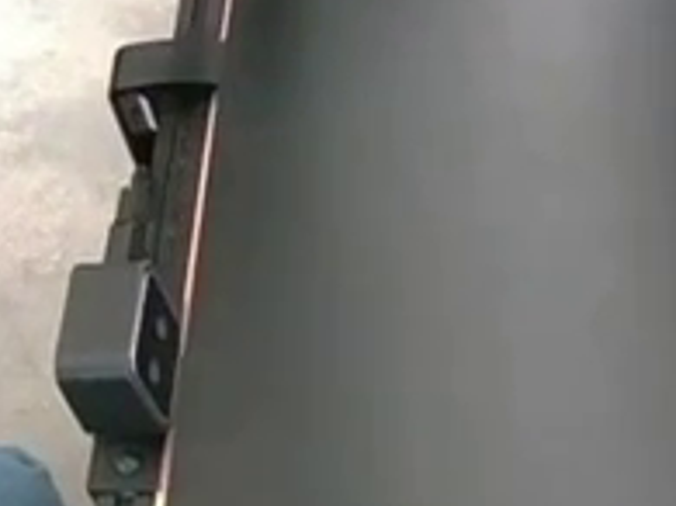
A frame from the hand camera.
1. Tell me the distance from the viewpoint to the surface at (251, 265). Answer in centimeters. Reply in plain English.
In camera coordinates, the surface at (251, 265) has a depth of 46.1 cm.
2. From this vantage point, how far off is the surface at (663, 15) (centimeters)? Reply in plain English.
The camera is separated from the surface at (663, 15) by 53.5 cm.
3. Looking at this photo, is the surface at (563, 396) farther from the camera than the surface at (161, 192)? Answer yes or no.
No.
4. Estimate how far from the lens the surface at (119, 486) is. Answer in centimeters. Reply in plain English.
Relative to the camera, the surface at (119, 486) sits at a depth of 40.8 cm.
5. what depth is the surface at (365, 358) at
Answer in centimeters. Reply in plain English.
The surface at (365, 358) sits 43.2 cm from the camera.
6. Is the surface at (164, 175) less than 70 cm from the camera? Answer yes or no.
Yes.
